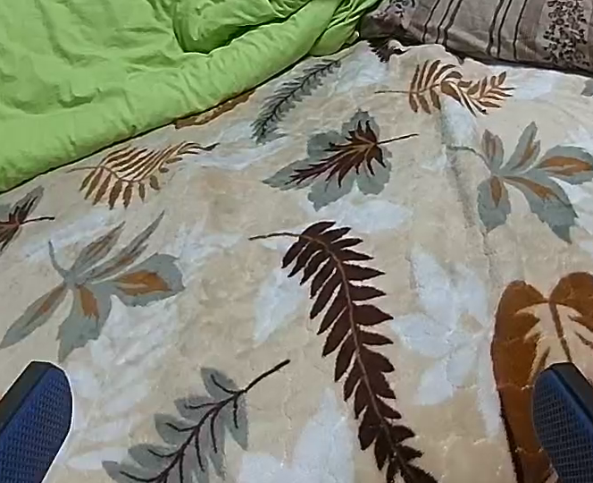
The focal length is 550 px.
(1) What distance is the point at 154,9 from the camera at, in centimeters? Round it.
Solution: 73 centimeters.
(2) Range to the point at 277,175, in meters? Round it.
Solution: 0.50 meters.
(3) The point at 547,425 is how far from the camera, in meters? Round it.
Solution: 0.10 meters.
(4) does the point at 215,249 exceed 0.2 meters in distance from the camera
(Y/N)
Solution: Y.
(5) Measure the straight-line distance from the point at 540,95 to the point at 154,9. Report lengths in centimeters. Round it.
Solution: 54 centimeters.
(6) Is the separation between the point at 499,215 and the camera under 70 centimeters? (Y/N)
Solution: Y.
